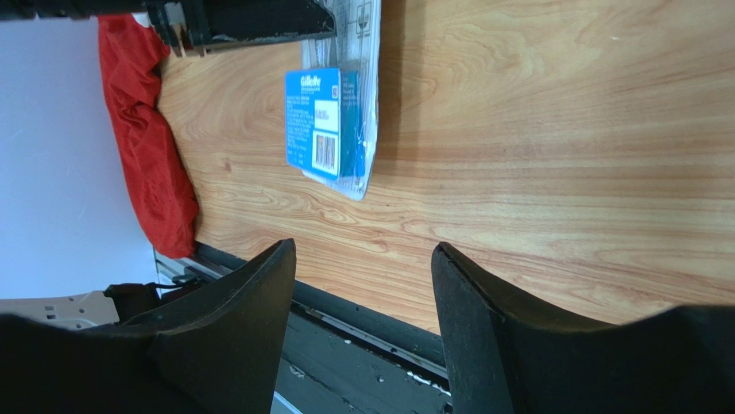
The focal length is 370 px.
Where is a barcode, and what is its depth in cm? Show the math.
Pixel: (325, 141)
Endpoints: (324, 170), (327, 134)
Size in the image = √((327 - 324)² + (170 - 134)²) = 36 px
Physical size ≈ 2.5 cm
Depth = focal length × physical size / size in the image = 370 × 2.5 / 36 = 25.7 cm
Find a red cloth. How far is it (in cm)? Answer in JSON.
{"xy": [134, 49], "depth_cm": 52.3}
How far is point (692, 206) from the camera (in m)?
0.15
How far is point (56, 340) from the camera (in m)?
0.04
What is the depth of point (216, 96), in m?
0.44
